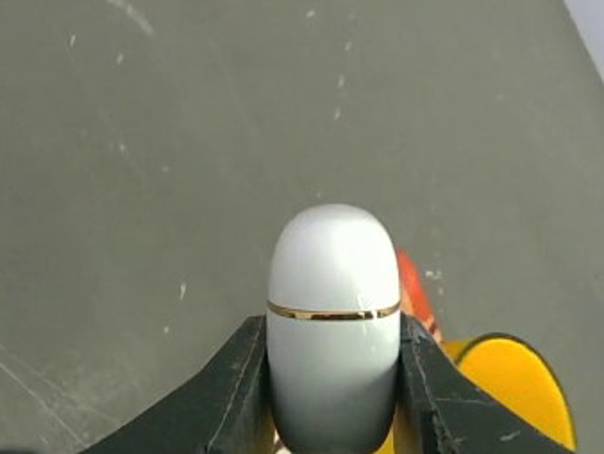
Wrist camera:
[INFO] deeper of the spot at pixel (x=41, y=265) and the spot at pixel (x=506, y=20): The spot at pixel (x=506, y=20).
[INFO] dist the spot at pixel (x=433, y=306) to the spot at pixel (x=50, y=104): 0.23 m.
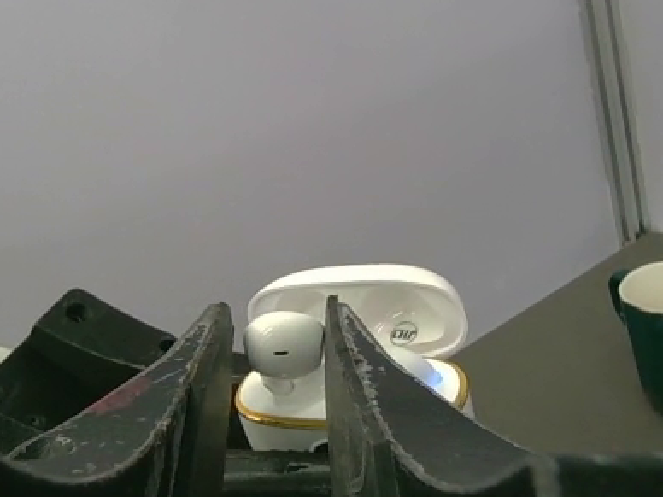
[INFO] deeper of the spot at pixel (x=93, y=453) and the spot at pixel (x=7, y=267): The spot at pixel (x=7, y=267).
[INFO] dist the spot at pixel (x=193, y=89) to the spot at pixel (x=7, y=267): 0.22 m.
